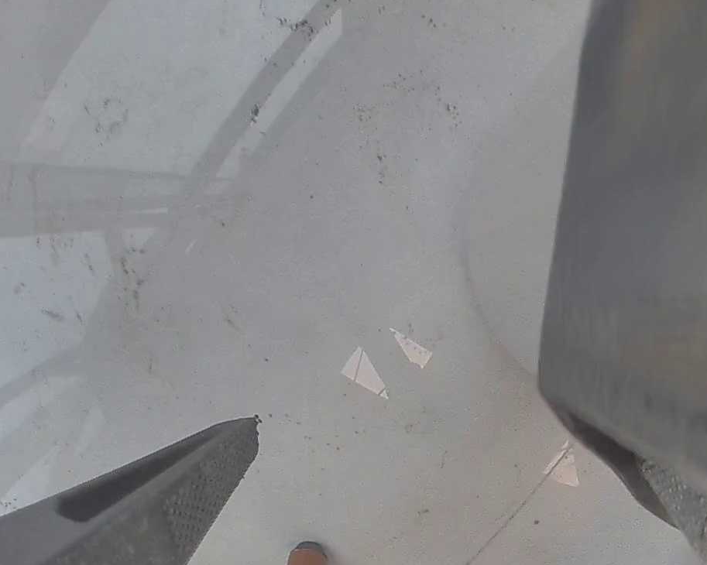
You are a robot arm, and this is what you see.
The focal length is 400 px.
[request] Please determine how far apart point (221, 531) and point (456, 145) are. Measure in inches. Round it. Digits only.
[reply] 13
[request] What's the z-distance of point (271, 525) from the camera? Measure in inches. Round it. Digits only.
[reply] 11
[request] Roughly how far is point (187, 294) from point (271, 525) in the actual scene? Measure in inches. Round it. Digits only.
[reply] 7
[request] How far back from the lens is point (187, 294)? Measure in inches. Round it. Digits only.
[reply] 10
